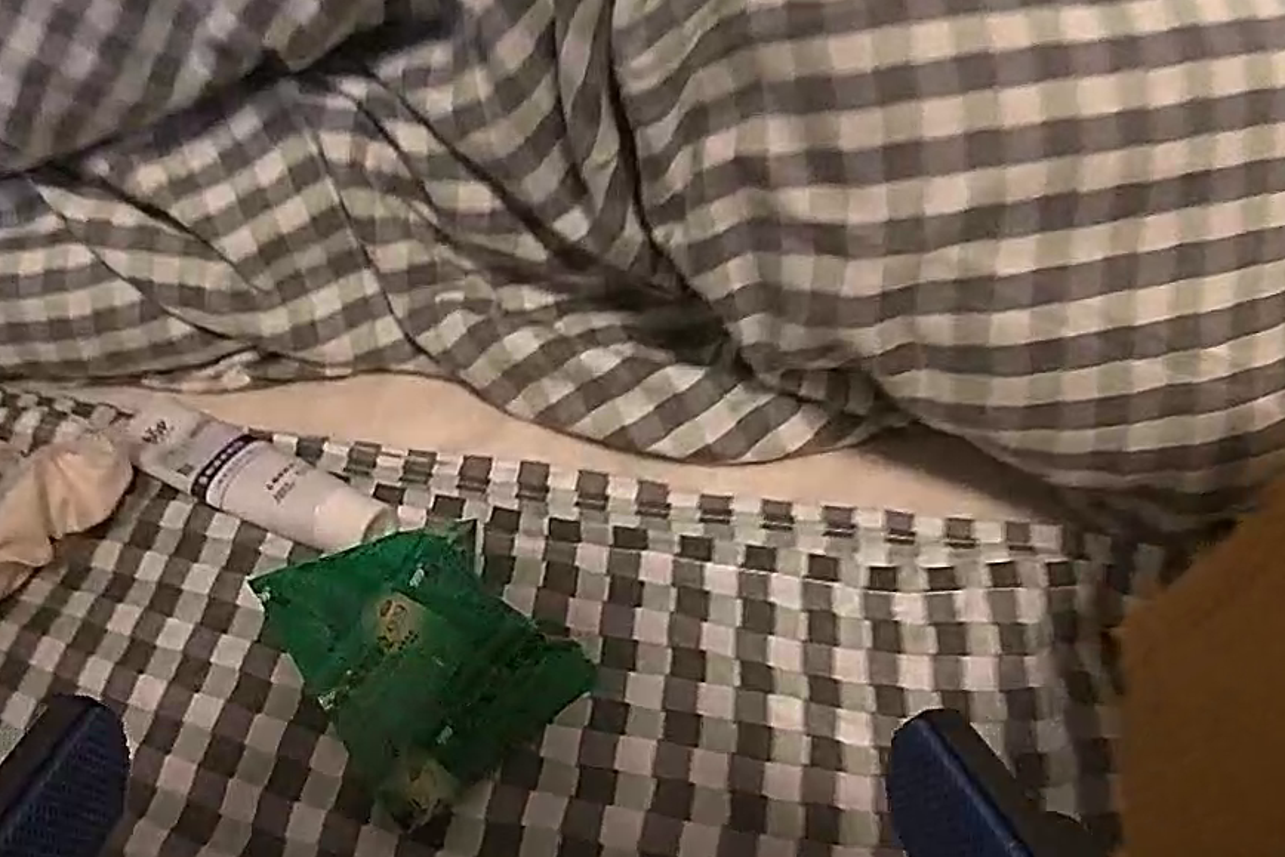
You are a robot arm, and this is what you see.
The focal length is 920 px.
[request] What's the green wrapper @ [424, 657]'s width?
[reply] about 5.4 cm
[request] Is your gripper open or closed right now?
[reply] It is open.
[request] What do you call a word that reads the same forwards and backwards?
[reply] A palindrome
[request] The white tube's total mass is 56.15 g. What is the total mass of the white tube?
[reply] The white tube's total mass is 56.15 g.
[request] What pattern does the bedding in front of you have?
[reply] It has a checked pattern of dark and light squares.
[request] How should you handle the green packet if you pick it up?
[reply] Grip it gently by an edge so that you don't crush or tear whatever may be inside.
